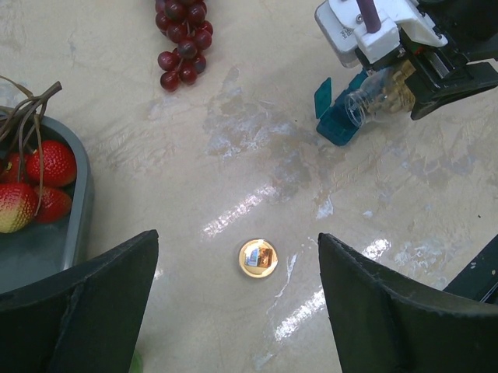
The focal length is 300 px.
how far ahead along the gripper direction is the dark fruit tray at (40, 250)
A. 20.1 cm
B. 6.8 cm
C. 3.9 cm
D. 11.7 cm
B
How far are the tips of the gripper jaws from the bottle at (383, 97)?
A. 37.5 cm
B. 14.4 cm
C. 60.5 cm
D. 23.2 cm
D
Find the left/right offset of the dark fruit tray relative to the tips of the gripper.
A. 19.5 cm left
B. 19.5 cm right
A
